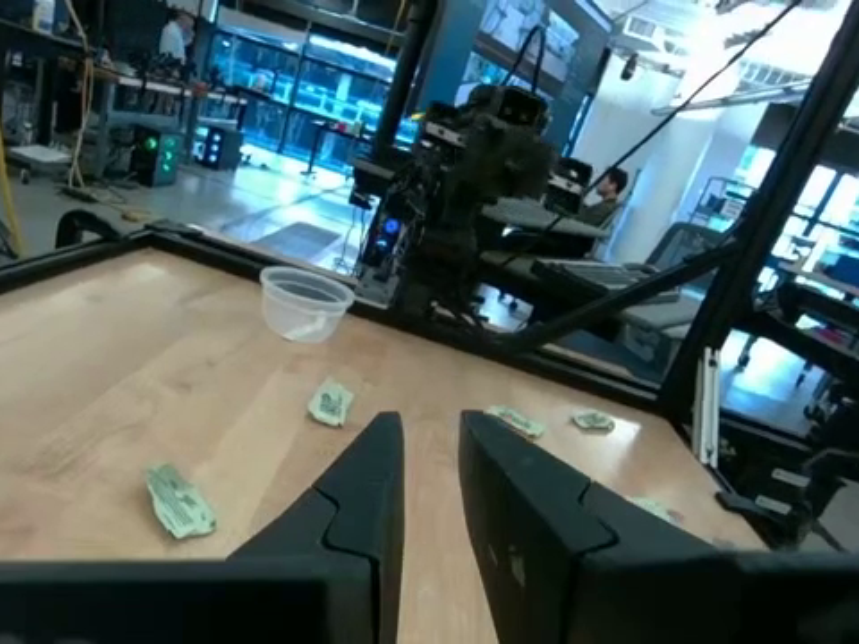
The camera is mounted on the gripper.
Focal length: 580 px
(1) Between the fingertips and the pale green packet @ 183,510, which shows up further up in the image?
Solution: the fingertips
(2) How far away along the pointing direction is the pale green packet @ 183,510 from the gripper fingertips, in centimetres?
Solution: 18.6
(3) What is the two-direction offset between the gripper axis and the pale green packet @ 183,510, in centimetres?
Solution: left by 12.3, down by 16.2
